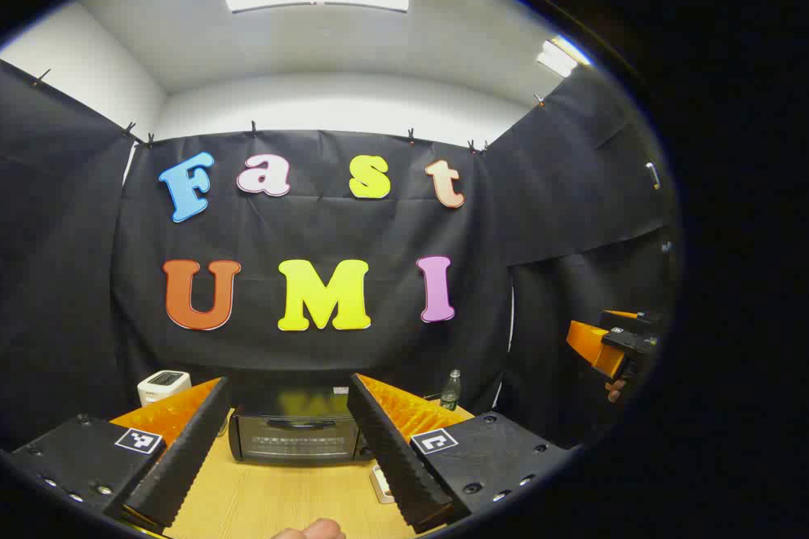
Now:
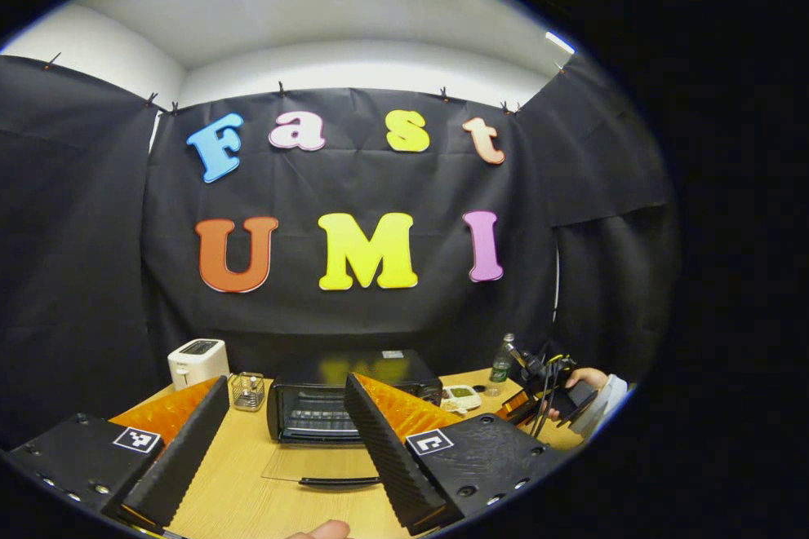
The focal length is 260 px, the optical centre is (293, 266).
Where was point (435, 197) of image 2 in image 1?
[392, 243]
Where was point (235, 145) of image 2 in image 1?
[204, 186]
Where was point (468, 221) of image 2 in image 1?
[421, 266]
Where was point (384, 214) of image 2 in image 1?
[341, 260]
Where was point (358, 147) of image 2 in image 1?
[321, 193]
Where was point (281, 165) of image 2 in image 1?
[246, 209]
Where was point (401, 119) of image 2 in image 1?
[364, 164]
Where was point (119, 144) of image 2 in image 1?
[96, 176]
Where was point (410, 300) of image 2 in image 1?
[363, 340]
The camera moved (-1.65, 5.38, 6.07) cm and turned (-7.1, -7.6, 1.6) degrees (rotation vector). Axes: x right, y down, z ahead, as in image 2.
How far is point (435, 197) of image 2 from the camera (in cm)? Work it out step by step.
Same point in image 1: (392, 243)
Lens distortion: too large to triangulate
Depth by eye ≈ 79.2 cm
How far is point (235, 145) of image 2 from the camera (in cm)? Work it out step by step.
Same point in image 1: (204, 186)
Lens distortion: too large to triangulate
Depth by eye ≈ 92.6 cm
